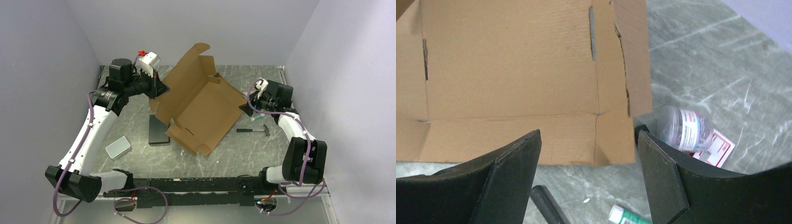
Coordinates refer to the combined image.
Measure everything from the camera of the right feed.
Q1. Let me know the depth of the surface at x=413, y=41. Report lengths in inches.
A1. ~12.3 inches

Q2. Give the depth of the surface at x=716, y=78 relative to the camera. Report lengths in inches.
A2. ~13.2 inches

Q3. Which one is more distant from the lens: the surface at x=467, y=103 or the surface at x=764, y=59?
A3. The surface at x=764, y=59

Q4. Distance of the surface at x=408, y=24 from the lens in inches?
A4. ~12.5 inches

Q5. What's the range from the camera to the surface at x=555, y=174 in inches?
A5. ~10.9 inches

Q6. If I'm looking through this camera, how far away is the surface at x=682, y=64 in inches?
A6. ~13.5 inches

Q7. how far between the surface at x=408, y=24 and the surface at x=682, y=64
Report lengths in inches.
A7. ~17.6 inches

